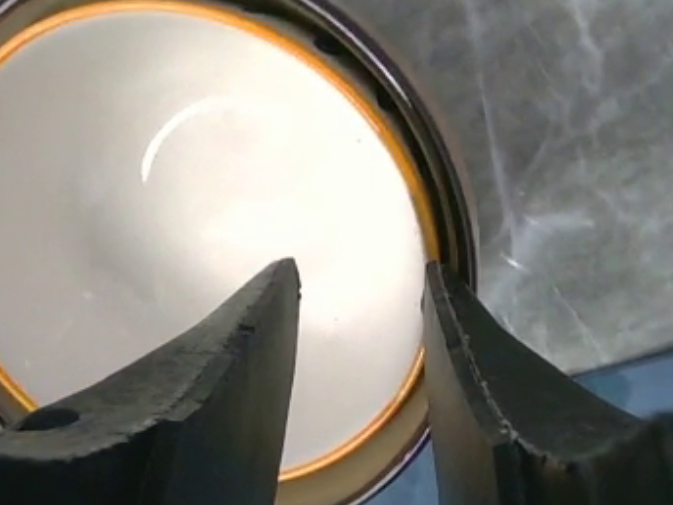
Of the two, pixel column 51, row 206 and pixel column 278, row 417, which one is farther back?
Pixel column 51, row 206
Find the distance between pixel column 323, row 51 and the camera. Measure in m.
0.146 metres
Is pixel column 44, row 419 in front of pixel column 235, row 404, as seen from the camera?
Yes
